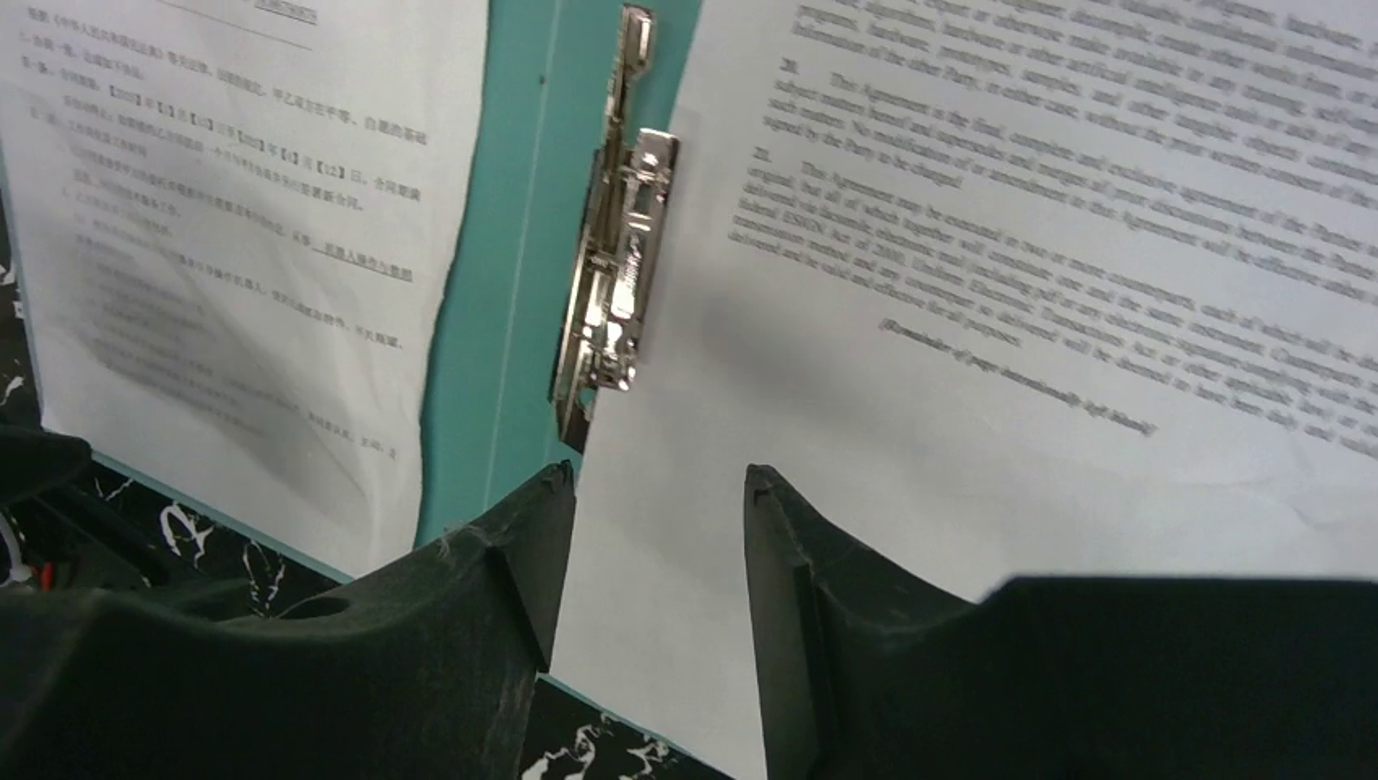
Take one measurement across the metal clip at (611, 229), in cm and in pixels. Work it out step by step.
Physical span ≈ 2.1 cm
Opposite edges: (584, 224), (659, 238)
Apparent span = √((659 − 584)² + (238 − 224)²) = 76 px
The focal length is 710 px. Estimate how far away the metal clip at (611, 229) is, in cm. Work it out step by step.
Depth = focal length × physical span ÷ apparent span = 710 × 2.1 ÷ 76 = 19.6 cm
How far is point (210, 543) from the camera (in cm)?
32.1
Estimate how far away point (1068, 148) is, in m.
0.159
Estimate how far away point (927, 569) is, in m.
0.208
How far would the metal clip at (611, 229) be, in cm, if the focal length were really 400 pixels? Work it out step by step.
Depth = focal length × physical span ÷ apparent span = 400 × 2.1 ÷ 76 = 11.1 cm
